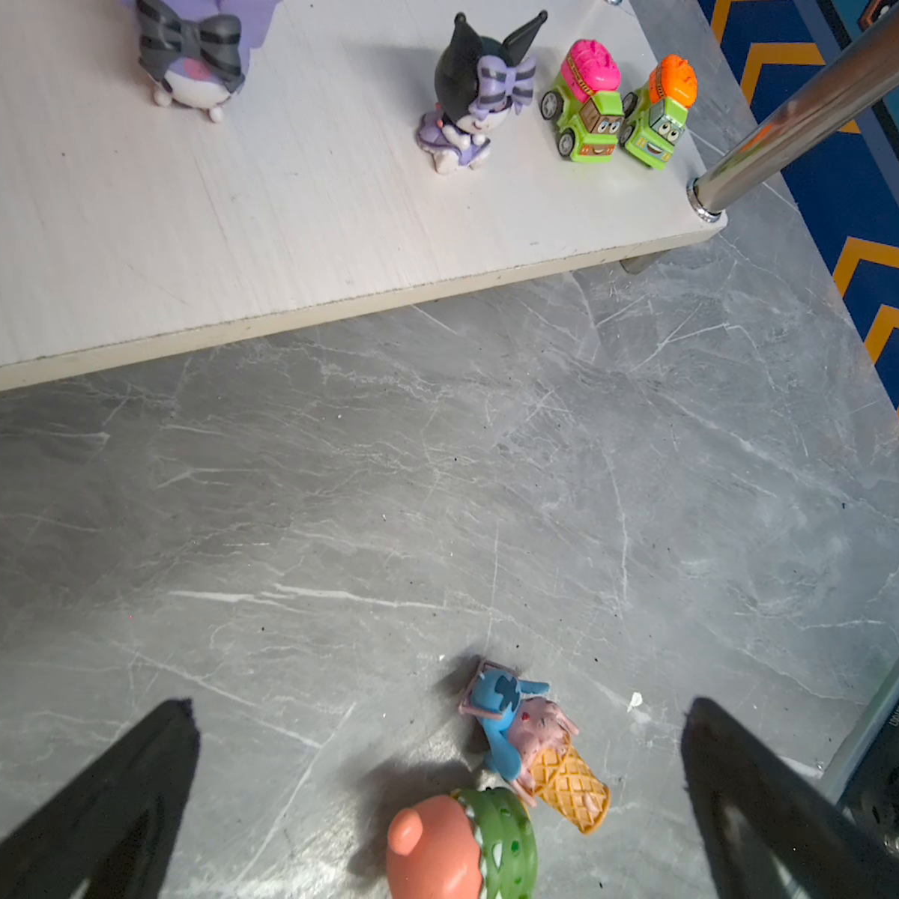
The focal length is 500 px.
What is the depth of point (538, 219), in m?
0.26
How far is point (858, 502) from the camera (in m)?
0.45
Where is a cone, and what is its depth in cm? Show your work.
Position in the image: (570, 788)
Edge pixels: (541, 754), (599, 825)
Apparent size = √((599 − 541)² + (825 − 754)²) = 92 px
True size ≈ 3.9 cm
Depth = focal length × true size ÷ apparent size = 500 × 3.9 ÷ 92 = 21.2 cm
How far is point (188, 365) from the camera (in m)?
0.23
